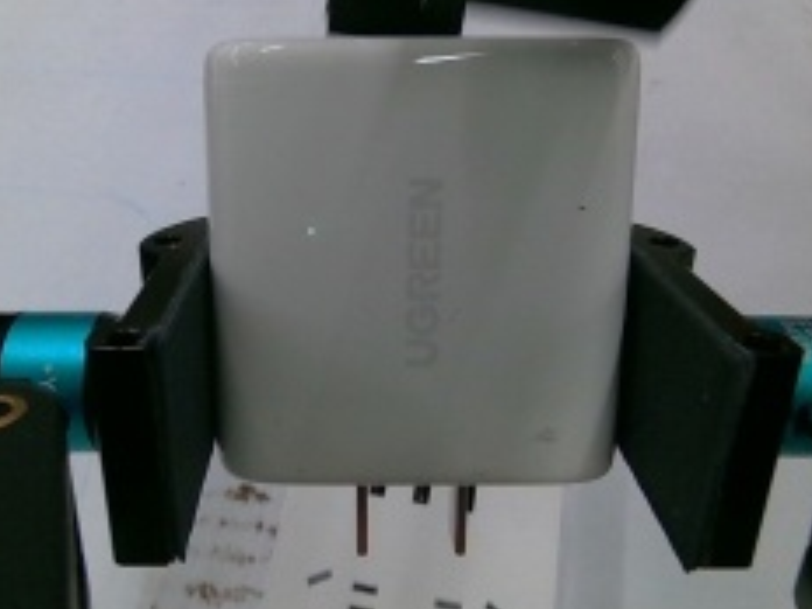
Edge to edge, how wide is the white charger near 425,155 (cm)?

~4.7 centimeters

